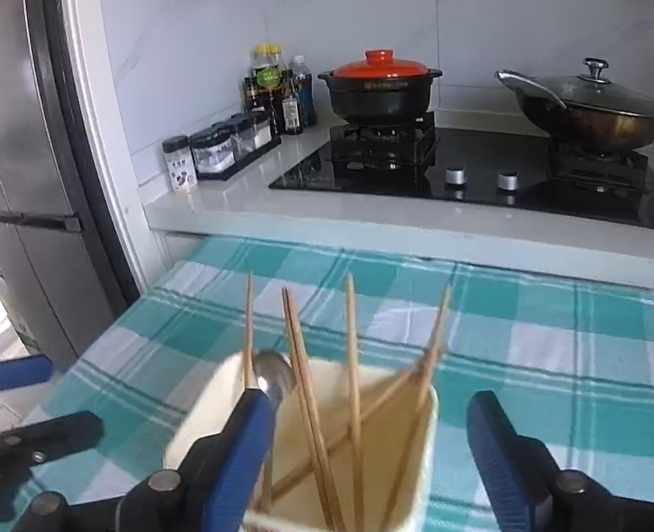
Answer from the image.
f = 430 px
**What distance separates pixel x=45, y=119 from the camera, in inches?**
28.4

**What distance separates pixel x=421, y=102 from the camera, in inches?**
31.0

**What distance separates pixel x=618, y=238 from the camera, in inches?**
20.2

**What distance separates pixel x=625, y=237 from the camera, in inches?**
20.2

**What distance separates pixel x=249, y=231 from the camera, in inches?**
28.5

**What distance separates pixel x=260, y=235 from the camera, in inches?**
28.3

